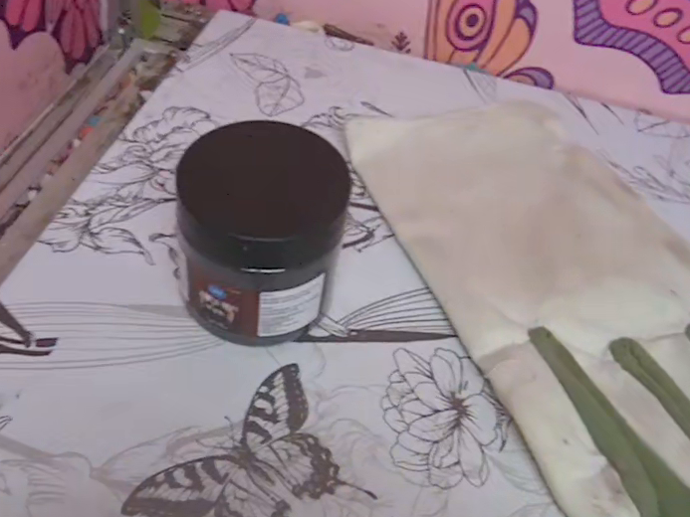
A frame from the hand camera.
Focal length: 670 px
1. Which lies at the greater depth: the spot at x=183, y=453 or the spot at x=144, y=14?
the spot at x=144, y=14
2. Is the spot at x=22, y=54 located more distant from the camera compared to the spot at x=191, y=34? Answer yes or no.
no
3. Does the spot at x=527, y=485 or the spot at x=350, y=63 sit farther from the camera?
the spot at x=350, y=63
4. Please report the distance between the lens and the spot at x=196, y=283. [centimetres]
27.0 centimeters
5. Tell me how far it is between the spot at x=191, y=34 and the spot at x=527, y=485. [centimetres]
36.4 centimeters
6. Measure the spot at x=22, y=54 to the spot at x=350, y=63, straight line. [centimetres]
20.4 centimeters
